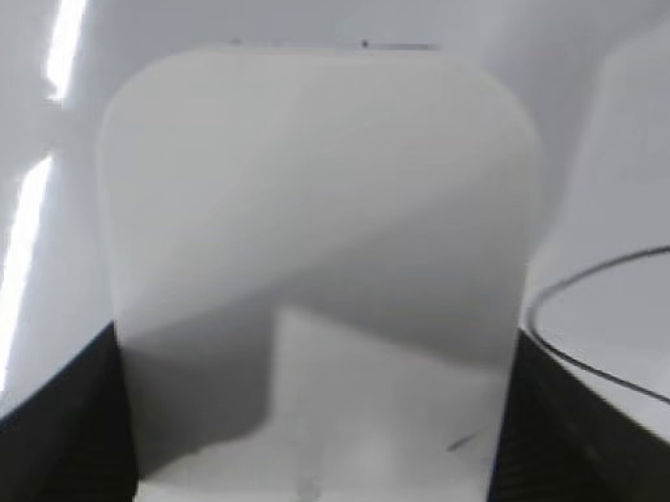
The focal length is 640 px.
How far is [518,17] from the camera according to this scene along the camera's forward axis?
17.9cm

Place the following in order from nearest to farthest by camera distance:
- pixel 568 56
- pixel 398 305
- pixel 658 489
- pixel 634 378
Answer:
pixel 658 489
pixel 398 305
pixel 568 56
pixel 634 378

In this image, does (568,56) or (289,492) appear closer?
(289,492)

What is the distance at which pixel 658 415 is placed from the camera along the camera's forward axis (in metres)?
0.215

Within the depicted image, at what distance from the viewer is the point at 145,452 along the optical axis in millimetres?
109

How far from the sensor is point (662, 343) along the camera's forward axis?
20.5cm

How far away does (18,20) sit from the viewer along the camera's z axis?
0.203m

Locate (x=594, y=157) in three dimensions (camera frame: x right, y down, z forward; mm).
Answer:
(75, -27, 189)

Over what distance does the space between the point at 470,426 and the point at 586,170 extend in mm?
113

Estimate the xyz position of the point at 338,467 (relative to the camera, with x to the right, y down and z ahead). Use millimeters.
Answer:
(0, 35, 107)

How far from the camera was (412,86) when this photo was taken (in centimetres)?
8.4

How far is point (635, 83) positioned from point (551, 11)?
1.21 inches

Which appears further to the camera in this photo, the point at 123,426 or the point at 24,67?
the point at 24,67

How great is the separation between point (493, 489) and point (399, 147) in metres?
0.060

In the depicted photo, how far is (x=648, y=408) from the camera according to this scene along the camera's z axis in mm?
215

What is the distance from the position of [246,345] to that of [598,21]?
138mm

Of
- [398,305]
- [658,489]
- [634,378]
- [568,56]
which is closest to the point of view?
[658,489]

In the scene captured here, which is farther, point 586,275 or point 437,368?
point 586,275

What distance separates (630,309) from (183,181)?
0.162m

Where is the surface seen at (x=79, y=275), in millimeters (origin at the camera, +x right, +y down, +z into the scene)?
(-93, 9, 233)

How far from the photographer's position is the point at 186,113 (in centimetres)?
8.6

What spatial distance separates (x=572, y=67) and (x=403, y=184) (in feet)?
0.383

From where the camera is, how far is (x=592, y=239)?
0.648ft
